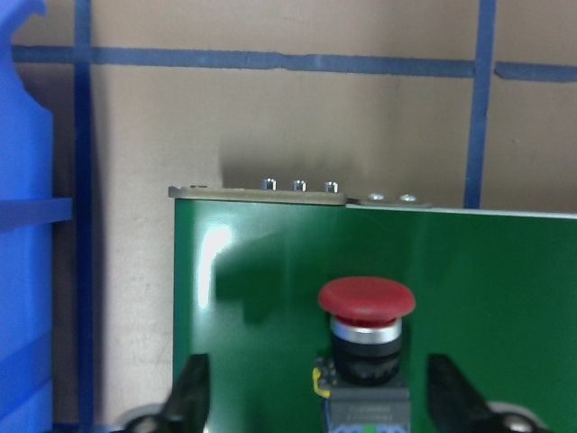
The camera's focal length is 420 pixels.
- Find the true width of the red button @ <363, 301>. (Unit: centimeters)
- 2.4 cm
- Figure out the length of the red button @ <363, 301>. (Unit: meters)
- 0.043 m
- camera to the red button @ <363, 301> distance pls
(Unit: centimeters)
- 18.0 cm
